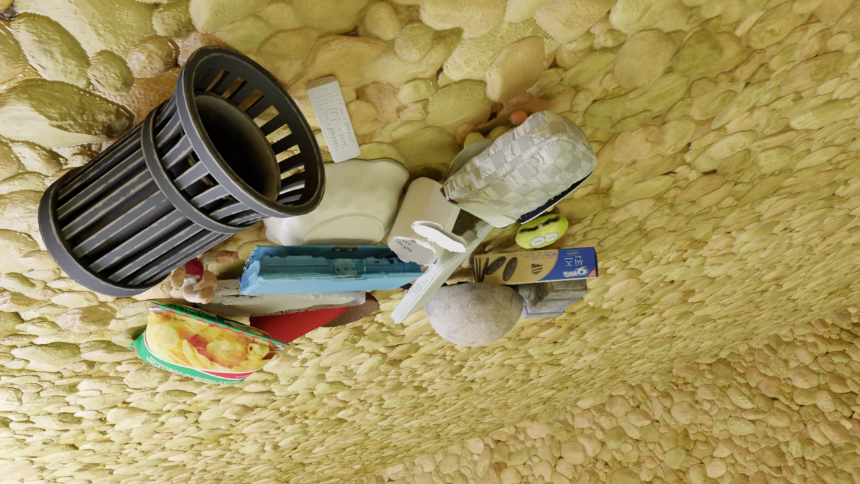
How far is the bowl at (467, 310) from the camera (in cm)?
108.4
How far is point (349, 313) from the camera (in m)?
1.064
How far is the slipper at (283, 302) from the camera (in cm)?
90.6
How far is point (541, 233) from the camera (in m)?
1.022
